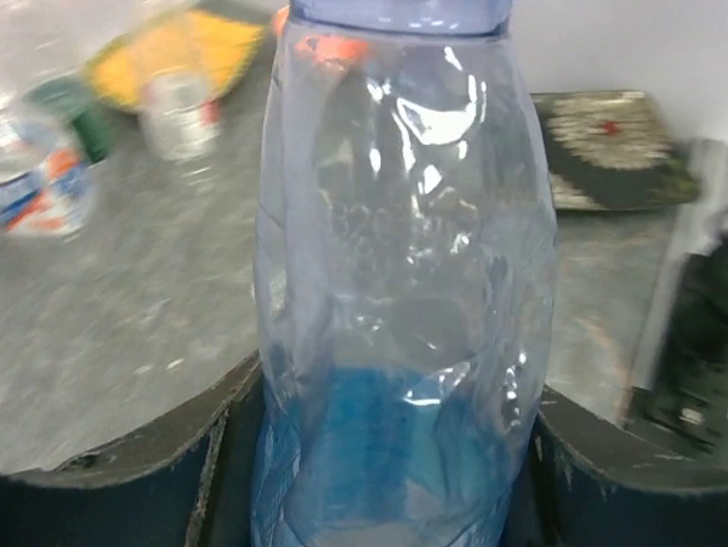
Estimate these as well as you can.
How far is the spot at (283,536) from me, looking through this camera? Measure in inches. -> 2.9 inches
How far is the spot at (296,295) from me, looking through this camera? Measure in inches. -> 3.0 inches
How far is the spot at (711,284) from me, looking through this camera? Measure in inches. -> 16.2 inches
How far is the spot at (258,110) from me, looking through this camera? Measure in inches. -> 26.7 inches
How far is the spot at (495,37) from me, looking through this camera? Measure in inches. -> 2.6 inches
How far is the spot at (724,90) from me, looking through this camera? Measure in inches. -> 24.8 inches
